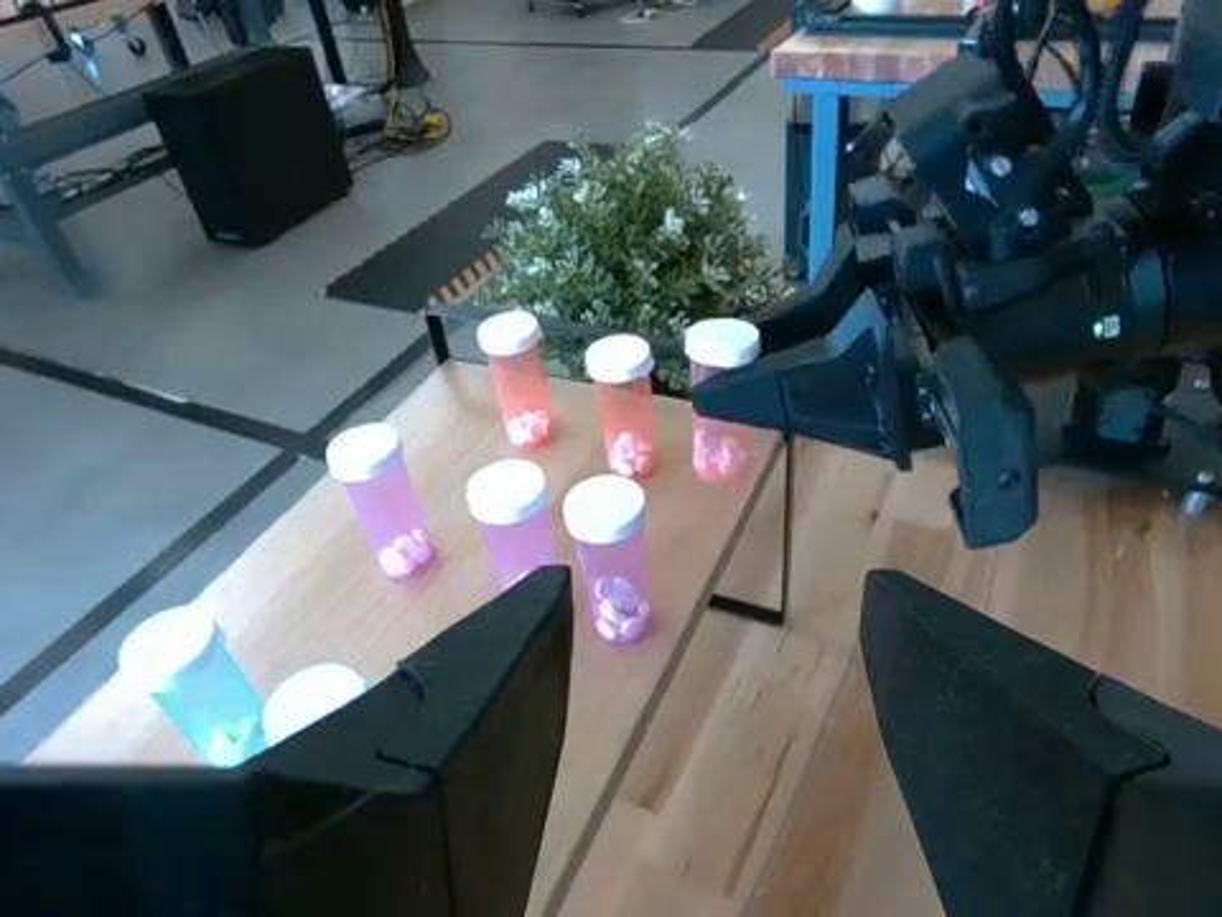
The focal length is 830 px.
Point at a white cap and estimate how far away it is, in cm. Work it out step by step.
Location: (604, 508)
Opposite edges: (563, 509), (642, 509)
Apparent size = 642 - 563 = 79 px
Real size: about 2.6 cm
Depth = focal length * real size / apparent size = 830 * 2.6 / 79 = 27.3 cm
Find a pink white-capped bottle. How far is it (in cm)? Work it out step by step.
Location: (507, 332)
Opposite edges: (503, 315), (543, 444)
Apparent size = sqrt((543 - 503)^2 + (444 - 315)^2) = 135 px
Real size: about 6.5 cm
Depth = focal length * real size / apparent size = 830 * 6.5 / 135 = 40.0 cm
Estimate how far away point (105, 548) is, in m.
1.81
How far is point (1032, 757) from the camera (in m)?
0.07
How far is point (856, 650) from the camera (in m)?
0.47
